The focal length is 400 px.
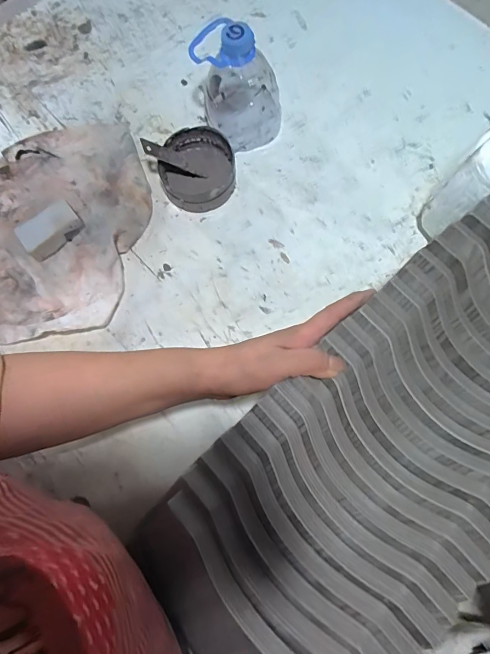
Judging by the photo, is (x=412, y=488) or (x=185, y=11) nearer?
(x=412, y=488)

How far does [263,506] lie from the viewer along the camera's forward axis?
30.6 cm

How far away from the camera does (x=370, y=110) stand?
0.536 m

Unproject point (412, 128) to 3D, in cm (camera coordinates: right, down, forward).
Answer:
(22.0, -26.1, 52.9)

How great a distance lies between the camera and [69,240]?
0.492m

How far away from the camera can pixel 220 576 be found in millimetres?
297

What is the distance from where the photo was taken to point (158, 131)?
54.6cm

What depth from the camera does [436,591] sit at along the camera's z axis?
27.5cm

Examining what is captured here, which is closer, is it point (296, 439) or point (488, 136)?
point (296, 439)

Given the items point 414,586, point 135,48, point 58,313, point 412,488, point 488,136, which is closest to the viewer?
point 414,586

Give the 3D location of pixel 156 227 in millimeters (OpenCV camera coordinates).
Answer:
(-110, -123, 502)

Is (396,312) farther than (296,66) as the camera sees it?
No

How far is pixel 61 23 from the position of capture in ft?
2.049

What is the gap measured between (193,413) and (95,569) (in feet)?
0.752

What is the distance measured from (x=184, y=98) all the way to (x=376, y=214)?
1.005 ft

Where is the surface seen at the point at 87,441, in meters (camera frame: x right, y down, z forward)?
(-0.168, 0.122, 0.429)

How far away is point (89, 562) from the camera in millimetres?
211

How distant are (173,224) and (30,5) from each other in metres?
0.464

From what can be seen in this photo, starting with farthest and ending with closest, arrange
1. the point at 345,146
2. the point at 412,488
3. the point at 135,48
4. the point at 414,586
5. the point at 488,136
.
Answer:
1. the point at 135,48
2. the point at 345,146
3. the point at 488,136
4. the point at 412,488
5. the point at 414,586

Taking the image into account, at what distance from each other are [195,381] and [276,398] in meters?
0.066

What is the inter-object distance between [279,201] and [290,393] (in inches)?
11.09

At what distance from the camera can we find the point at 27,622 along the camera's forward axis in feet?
0.632

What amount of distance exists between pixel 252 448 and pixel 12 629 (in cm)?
17.1
